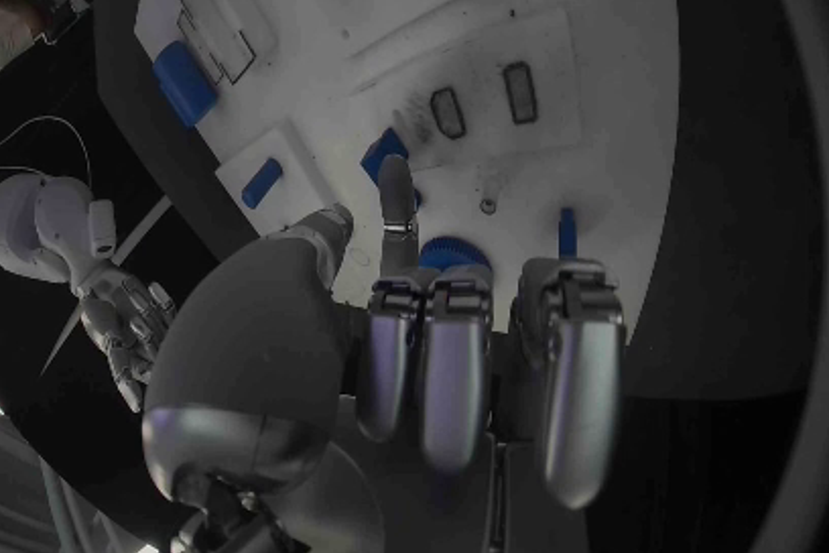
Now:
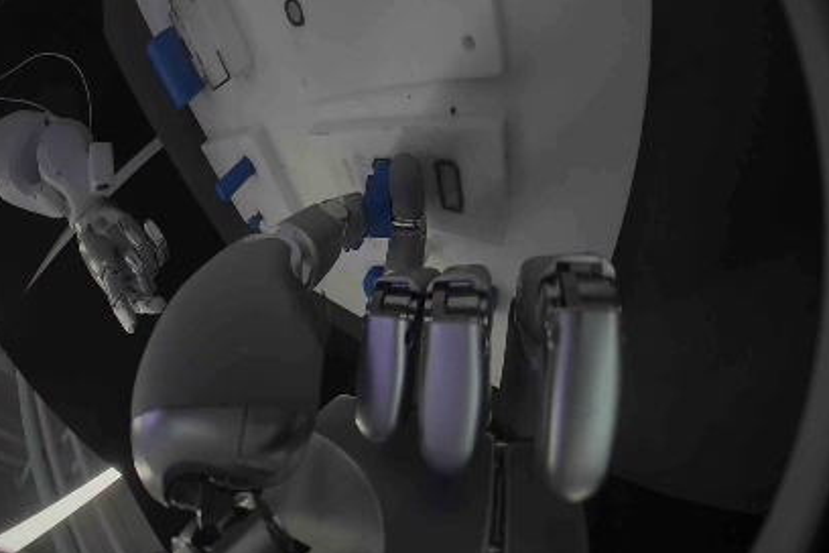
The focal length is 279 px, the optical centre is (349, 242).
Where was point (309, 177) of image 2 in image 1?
[347, 157]
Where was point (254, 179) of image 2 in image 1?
[282, 180]
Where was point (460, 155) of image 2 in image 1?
[530, 52]
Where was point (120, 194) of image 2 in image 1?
[126, 264]
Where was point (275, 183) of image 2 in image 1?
[306, 177]
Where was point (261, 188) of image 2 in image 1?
[290, 187]
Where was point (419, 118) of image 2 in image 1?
[479, 32]
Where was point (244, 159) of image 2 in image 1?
[269, 161]
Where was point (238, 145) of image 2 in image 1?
[262, 147]
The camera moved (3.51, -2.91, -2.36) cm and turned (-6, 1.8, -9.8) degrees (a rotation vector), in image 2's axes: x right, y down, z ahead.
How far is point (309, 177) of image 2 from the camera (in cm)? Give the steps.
In image 1: (347, 157)
Lens distortion: too large to triangulate
Estimated depth ~ 22.4 cm
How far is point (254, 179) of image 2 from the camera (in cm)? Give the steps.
In image 1: (282, 180)
Lens distortion: too large to triangulate
Estimated depth ~ 26.8 cm
